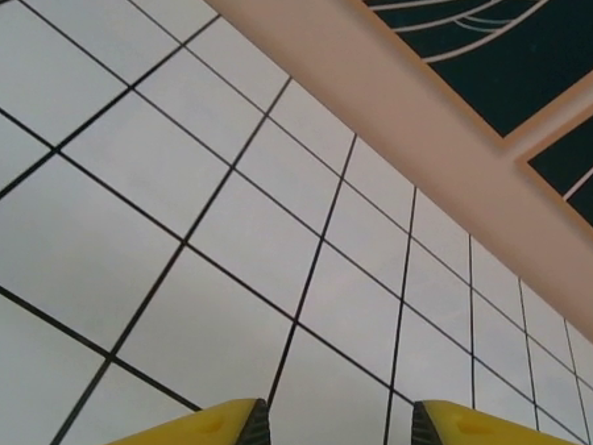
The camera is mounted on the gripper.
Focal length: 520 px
From the viewpoint of this photo, the surface at (54, 223) is 314 millimetres away.
The distance from the camera to the surface at (153, 406) is 287 millimetres.
Seen from the camera, the surface at (492, 254) lies at a depth of 673 millimetres.
The distance between the lens and the surface at (489, 353) is 532 millimetres.
